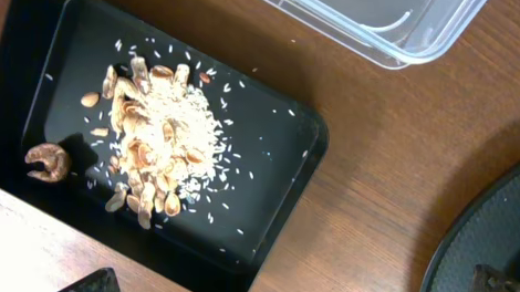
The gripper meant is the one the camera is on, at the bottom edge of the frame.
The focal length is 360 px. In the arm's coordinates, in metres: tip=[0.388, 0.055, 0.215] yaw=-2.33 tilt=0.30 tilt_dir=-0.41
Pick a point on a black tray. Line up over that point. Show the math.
Black tray: pixel (64, 27)
Going straight down, the gripper lands at: (323, 155)
Gap right in the image ≈ -0.226 m
Gap up in the image ≈ 0.108 m
Image right, in the arm's axes = (cos(yaw), sin(yaw)) = (cos(-2.33), sin(-2.33)) = (-0.688, -0.725)
Image up, in the arm's axes = (-sin(yaw), cos(yaw)) = (0.725, -0.688)
Move = gap right · image right + gap up · image up = -0.226 · (-0.688, -0.725) + 0.108 · (0.725, -0.688) = (0.234, 0.090) m
New position = tip + move = (0.388, 0.055) + (0.234, 0.090) = (0.622, 0.145) m
Length of the move = √(0.234² + 0.090²) = 0.251 m
Lined up to begin with (within 0.02 m)? 0.251 ≥ 0.02, so no
